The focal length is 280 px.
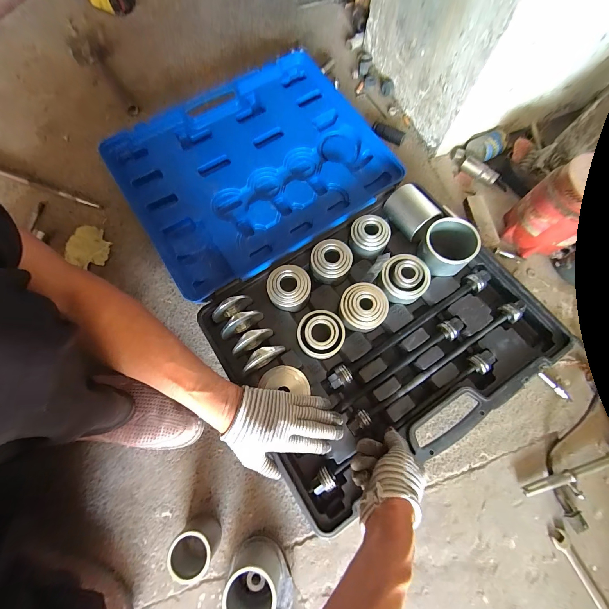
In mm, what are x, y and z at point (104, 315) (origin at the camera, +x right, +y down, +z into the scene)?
(-222, 12, 307)

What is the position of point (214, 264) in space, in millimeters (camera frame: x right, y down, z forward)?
(-170, -77, 526)

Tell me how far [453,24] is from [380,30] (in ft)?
0.85

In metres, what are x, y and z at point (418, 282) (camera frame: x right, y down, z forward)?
(0.187, -0.037, 0.456)

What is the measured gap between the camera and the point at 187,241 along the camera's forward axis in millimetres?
542

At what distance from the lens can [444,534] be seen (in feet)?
1.38

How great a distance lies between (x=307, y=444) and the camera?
0.40 metres

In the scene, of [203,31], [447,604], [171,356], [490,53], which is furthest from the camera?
[203,31]

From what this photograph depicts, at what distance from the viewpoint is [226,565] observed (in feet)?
1.35

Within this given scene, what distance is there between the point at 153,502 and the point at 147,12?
1.17 meters

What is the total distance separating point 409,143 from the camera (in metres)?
0.66

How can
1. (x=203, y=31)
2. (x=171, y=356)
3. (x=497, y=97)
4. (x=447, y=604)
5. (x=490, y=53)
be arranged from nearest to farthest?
1. (x=171, y=356)
2. (x=447, y=604)
3. (x=490, y=53)
4. (x=497, y=97)
5. (x=203, y=31)

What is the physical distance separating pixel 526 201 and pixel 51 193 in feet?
3.11

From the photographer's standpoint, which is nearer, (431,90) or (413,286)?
(413,286)

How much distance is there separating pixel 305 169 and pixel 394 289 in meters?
0.33

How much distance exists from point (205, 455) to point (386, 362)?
0.34 metres

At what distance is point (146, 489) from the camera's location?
1.443 feet

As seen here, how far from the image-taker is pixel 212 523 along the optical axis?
1.392ft

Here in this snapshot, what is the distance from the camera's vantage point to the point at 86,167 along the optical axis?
610 millimetres

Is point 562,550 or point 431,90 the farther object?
point 431,90

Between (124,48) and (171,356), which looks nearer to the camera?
(171,356)

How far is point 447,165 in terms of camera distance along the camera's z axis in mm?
628

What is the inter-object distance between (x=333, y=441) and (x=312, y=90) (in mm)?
723
